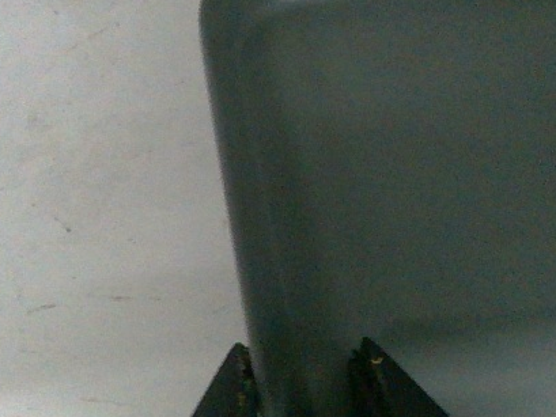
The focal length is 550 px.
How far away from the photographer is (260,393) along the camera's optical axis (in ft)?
0.273

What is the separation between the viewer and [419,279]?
0.111 m

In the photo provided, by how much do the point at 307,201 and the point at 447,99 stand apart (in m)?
0.048

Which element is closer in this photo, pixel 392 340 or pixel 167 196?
pixel 392 340

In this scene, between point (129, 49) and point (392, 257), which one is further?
point (129, 49)

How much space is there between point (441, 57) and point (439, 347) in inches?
3.15

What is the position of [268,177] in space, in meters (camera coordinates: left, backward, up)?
(0.002, -0.124, 0.007)

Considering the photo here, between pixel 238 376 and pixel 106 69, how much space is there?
10.2 cm

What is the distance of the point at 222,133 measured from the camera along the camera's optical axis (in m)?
0.124

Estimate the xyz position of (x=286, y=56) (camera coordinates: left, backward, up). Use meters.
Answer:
(-0.002, -0.143, 0.039)

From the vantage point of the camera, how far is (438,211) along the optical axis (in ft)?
0.394

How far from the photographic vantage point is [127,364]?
0.341 feet

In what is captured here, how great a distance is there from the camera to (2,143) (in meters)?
0.136

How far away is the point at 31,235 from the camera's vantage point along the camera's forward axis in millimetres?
121

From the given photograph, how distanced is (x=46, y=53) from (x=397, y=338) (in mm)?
121

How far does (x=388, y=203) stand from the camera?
122mm

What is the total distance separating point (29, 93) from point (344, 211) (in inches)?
3.57

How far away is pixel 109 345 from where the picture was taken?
0.348 feet

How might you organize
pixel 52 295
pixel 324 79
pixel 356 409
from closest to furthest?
pixel 356 409
pixel 52 295
pixel 324 79

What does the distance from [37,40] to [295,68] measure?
0.248 ft

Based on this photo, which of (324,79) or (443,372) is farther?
(324,79)

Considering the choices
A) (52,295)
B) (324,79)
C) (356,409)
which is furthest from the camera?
(324,79)

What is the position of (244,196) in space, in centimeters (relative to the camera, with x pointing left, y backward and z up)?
(0.8, -11.7, 0.3)
